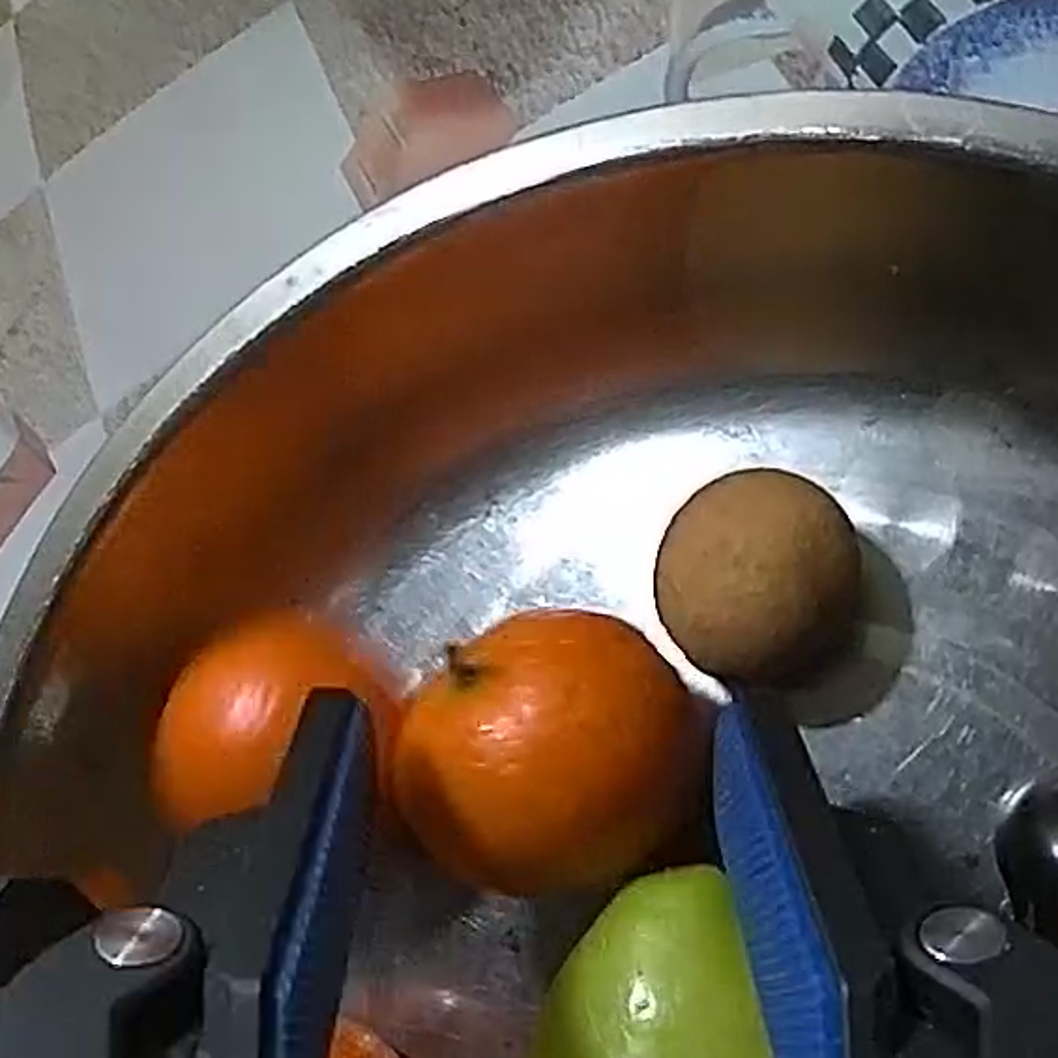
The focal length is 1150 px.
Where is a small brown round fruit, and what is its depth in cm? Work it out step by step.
Pixel: (761, 557)
Opposite edges: (656, 576), (860, 576)
Apparent size = 860 - 656 = 204 px
Actual size ≈ 2.5 cm
Depth = focal length · actual size / apparent size = 1150 · 2.5 / 204 = 14.1 cm
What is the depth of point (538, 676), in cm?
12.6
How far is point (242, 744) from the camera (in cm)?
13.8
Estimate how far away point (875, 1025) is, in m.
0.072
